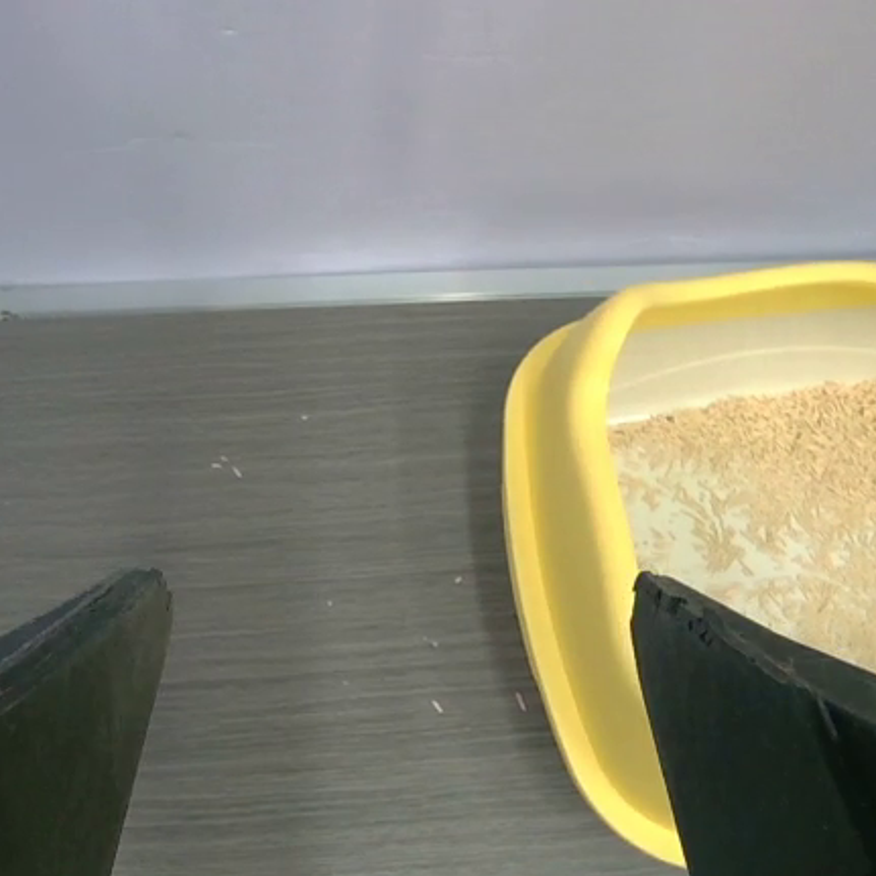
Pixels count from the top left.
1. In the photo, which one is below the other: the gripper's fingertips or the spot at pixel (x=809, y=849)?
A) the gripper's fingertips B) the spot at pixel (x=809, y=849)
B)
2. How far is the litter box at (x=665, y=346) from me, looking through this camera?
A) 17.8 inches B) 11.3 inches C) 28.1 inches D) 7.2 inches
A)
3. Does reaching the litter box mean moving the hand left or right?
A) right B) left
A)
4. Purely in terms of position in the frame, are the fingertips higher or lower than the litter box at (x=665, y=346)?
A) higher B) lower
B)
